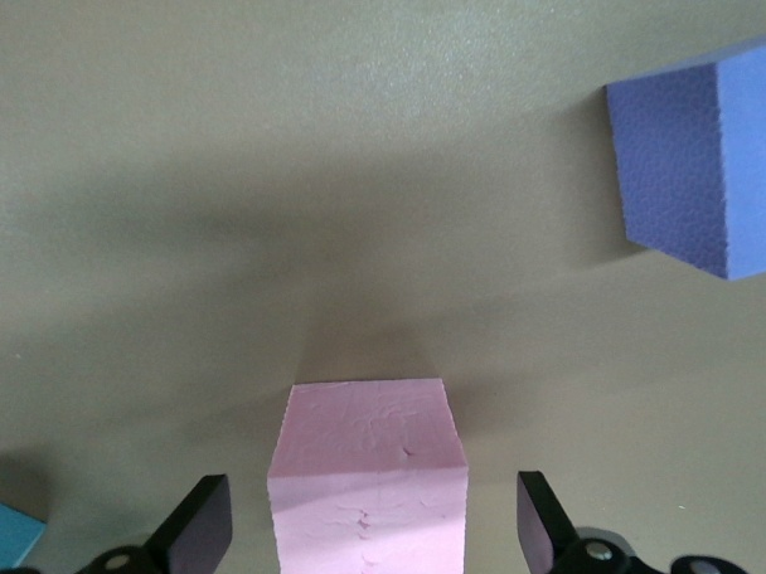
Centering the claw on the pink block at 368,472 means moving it 0.1 centimetres left and 1.2 centimetres up.
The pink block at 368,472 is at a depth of 14.4 centimetres.
